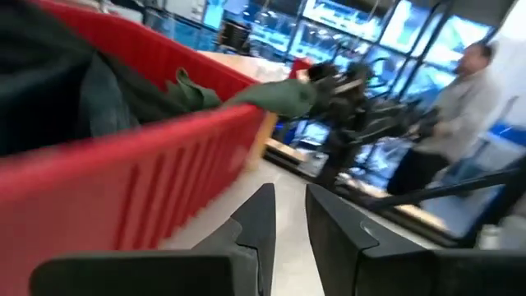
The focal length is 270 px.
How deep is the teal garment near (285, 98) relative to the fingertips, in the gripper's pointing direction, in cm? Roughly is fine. 34
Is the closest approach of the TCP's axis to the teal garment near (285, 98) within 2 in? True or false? True.
